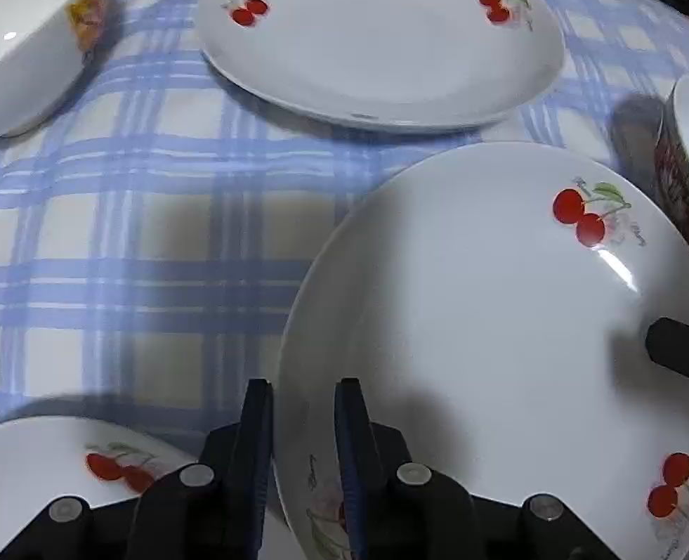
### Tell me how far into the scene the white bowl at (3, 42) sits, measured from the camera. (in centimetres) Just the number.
17.3

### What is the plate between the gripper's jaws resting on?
It is resting on a blue and cream checked cloth.

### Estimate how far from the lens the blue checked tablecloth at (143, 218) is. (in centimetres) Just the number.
16.3

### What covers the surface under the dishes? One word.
Tablecloth

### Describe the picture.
A black gripper reaches over the edge of a white plate with red cherry designs, with other white dishes around it on a blue and cream checked cloth.

